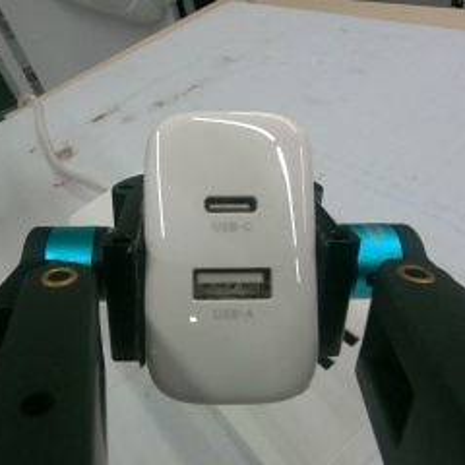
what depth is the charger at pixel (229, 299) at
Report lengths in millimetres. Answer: 84 millimetres
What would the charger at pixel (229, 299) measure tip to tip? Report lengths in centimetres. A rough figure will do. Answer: 6 centimetres
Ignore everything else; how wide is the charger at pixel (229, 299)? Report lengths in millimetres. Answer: 34 millimetres
